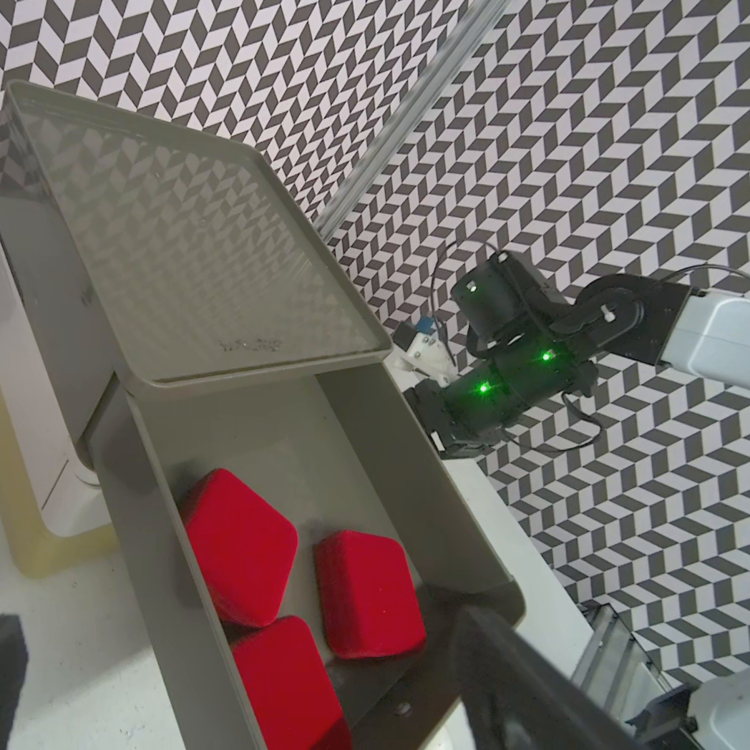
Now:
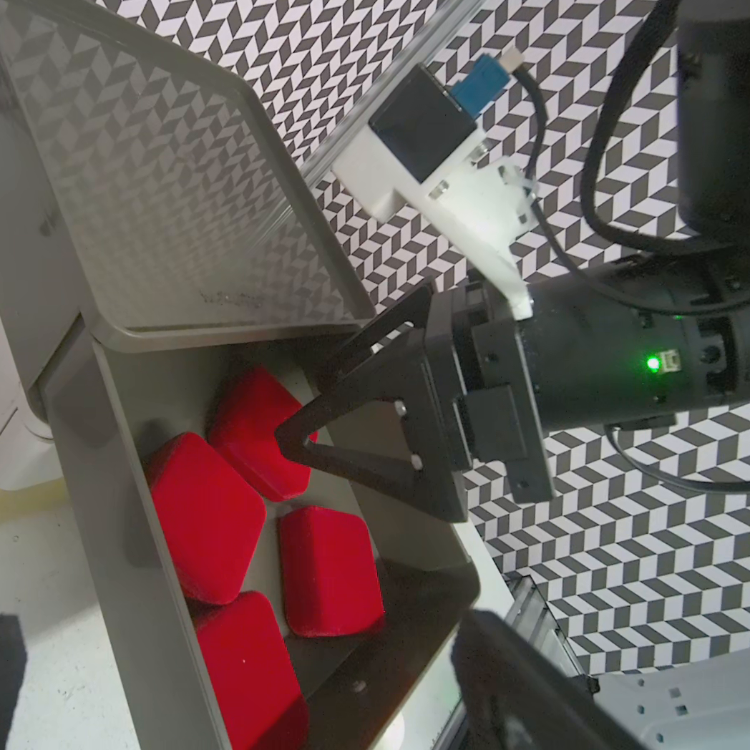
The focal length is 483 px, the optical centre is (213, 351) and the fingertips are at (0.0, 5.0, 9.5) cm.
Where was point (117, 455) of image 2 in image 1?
[157, 496]
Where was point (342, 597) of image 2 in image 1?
[381, 618]
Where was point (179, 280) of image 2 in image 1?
[201, 333]
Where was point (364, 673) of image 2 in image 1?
[409, 696]
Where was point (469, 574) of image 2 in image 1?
[511, 593]
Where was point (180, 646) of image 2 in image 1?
[218, 664]
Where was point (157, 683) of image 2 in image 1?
[199, 698]
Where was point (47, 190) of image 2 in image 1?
[80, 265]
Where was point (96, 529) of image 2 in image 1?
[144, 570]
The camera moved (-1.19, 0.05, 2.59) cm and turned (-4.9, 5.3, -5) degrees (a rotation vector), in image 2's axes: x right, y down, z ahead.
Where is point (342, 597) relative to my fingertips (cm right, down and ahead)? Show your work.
Same point in image 1: (381, 618)
Lens distortion: small
Corrected for the turn = (381, 618) rotated by (4.9, -5.3, 5) degrees = (306, 571)
Disparity in x = 306 − 342 = -36 px
Pixels from centre = 306 − 213 = 93 px
Depth = (focal length × move right − pixels from centre × move ahead) / disparity = (483 × (-1.19) − 93 × 2.59) / (-36) = (-574.77 − 240.87) / (-36) = -815.64 / (-36) = 22.7 cm
Right of the camera ≈ 6.0 cm
Down from the camera ≈ 10.8 cm
Offset = (right, down, depth) − fingertips = (6.0, 10.8, 22.7) − (0.0, 5.0, 9.5) = (6.0, 5.8, 13.2) cm
Between the fingers? no
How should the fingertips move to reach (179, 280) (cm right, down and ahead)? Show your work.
Same point in image 1: (201, 333)
Lens distortion: small
Corrected for the turn = (201, 333) rotated by (4.9, -5.3, 5) degrees = (159, 288)
Disparity in x = 159 − 179 = -20 px
Pixels from centre = 159 − 213 = -54 px
Depth = (focal length × move right − pixels from centre × move ahead) / disparity = (483 × (-1.19) − (-54) × 2.59) / (-20) = (-574.77 − (-139.86)) / (-20) = -434.91 / (-20) = 21.7 cm
Right of the camera ≈ -1.5 cm
Down from the camera ≈ -3.0 cm
Offset = (right, down, depth) − fingertips = (-1.5, -3.0, 21.7) − (0.0, 5.0, 9.5) = (-1.5, -8.0, 12.2) cm
Between the fingers? no
